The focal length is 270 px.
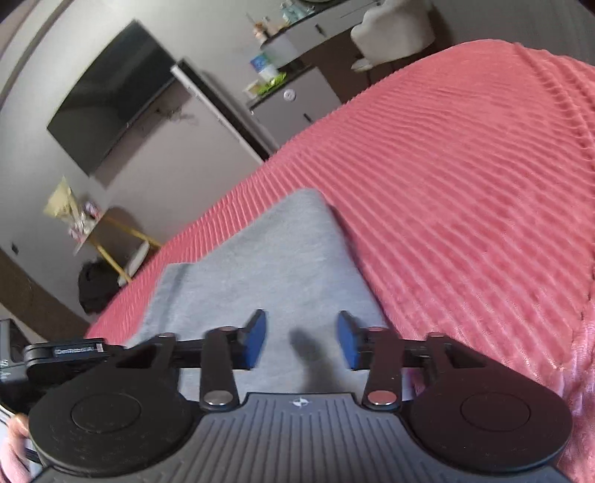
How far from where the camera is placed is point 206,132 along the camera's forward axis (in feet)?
5.388

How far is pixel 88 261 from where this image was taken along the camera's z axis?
183.2 centimetres

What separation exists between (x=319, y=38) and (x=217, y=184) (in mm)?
1199

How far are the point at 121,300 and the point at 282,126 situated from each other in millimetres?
1084

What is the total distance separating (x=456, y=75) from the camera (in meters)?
0.329

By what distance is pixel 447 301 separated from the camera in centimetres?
17.2

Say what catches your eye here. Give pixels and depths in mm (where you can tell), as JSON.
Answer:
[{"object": "yellow-legged side table", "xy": [112, 261]}, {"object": "pants", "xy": [268, 260]}, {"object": "wall television", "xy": [112, 97], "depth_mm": 1237}, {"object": "bedspread", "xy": [465, 186], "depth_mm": 223}]

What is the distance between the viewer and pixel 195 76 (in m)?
1.191

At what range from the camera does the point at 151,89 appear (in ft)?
4.266

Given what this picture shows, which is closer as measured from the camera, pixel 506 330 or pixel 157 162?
pixel 506 330

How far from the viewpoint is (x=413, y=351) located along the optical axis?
8.3 centimetres

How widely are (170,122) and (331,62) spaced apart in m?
1.075

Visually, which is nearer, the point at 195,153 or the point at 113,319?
the point at 113,319

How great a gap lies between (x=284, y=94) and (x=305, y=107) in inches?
4.89

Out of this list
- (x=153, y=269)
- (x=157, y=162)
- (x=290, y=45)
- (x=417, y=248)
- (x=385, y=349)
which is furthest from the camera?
(x=157, y=162)

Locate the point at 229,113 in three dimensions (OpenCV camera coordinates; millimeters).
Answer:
(-383, -743, 1355)

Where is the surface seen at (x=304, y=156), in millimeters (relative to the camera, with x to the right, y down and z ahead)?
(9, -165, 473)

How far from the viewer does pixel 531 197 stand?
16.5cm
